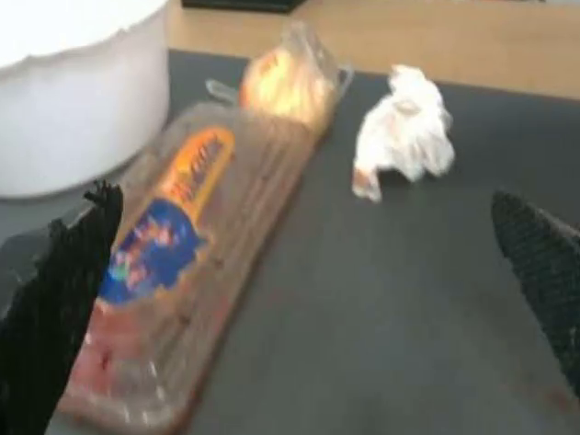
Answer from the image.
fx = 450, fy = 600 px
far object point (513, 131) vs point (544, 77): Point (544, 77).
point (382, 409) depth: 22.0 cm.
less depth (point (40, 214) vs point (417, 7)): Point (40, 214).
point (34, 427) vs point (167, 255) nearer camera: Point (34, 427).
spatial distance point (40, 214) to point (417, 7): 53.2 cm.
